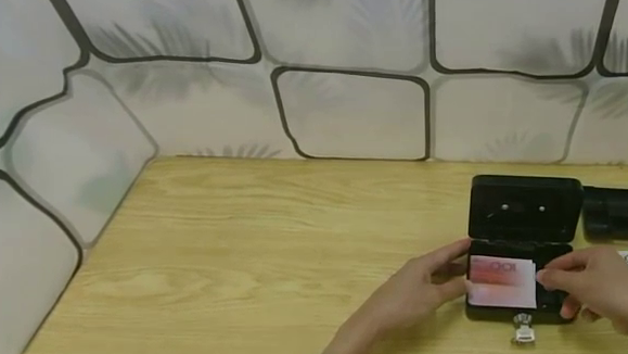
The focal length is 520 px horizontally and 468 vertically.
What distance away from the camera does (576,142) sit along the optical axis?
649mm

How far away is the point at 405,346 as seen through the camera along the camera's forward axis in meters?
0.554

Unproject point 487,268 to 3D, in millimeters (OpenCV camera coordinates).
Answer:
(197, 119, 581)

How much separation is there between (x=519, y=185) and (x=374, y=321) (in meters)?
0.231

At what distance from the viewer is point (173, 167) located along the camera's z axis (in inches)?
31.42

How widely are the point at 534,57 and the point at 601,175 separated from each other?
22.8cm

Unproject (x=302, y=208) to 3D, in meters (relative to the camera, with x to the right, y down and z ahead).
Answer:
(-0.012, 0.046, 0.713)

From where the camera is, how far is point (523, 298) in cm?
55.3

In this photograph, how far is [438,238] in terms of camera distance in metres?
0.658

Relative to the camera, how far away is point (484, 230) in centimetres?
58.9

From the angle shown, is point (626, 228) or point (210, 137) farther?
point (210, 137)

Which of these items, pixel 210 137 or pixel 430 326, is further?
pixel 210 137

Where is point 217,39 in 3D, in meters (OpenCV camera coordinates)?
(-0.104, -0.172, 0.625)

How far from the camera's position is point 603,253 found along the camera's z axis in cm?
46.8

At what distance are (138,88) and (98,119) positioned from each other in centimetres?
6.0

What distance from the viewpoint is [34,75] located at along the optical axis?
1.967 feet

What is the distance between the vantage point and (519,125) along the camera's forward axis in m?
0.639

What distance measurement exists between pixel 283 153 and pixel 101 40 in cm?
26.3

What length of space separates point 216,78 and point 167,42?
68 millimetres

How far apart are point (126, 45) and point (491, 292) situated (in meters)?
0.513
